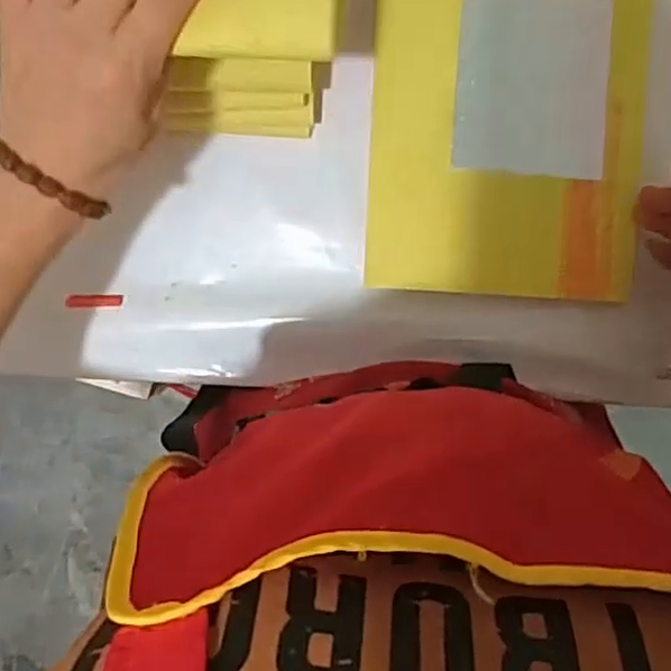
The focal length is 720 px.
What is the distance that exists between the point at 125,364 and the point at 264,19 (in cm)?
22.0

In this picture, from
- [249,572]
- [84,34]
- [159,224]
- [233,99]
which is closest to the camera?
[249,572]

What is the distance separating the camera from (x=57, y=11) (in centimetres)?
29.6

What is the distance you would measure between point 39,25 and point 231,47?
88mm

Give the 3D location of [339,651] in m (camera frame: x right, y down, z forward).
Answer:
(0.001, 0.076, 0.180)

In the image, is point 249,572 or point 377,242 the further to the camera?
point 377,242

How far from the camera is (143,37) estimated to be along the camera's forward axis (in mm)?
292

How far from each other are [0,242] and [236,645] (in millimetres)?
214

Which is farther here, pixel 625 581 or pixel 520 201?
pixel 520 201

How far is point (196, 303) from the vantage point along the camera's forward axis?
448 mm

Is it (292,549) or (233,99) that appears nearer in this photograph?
(292,549)

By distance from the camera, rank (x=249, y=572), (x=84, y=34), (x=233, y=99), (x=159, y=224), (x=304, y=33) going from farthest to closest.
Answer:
(x=159, y=224), (x=233, y=99), (x=304, y=33), (x=84, y=34), (x=249, y=572)

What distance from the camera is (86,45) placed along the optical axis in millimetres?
295

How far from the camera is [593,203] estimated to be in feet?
1.347

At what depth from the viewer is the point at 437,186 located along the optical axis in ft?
1.361

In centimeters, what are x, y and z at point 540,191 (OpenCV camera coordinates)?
(11.9, -8.4, 40.9)

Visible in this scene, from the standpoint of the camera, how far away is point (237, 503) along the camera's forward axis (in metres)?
0.234

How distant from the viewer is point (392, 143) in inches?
16.36

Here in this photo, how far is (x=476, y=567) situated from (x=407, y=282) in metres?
0.250

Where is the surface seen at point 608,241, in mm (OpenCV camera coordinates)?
(161, -56, 413)

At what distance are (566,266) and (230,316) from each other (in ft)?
0.675

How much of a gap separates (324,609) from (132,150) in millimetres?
220

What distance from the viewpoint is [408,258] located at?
1.385 feet
